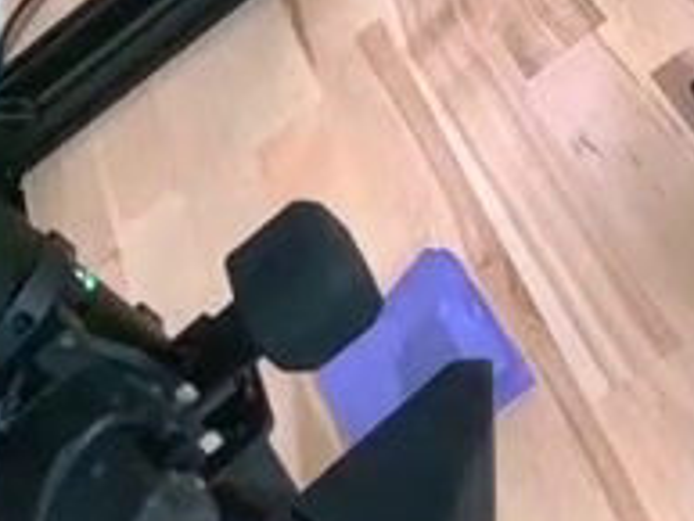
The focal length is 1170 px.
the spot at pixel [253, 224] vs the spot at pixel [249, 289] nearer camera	The spot at pixel [249, 289].
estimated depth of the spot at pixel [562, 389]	42.5 centimetres.
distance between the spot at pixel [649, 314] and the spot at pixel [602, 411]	4.0 centimetres.
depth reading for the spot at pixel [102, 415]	33.1 centimetres.
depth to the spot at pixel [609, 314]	42.7 centimetres.
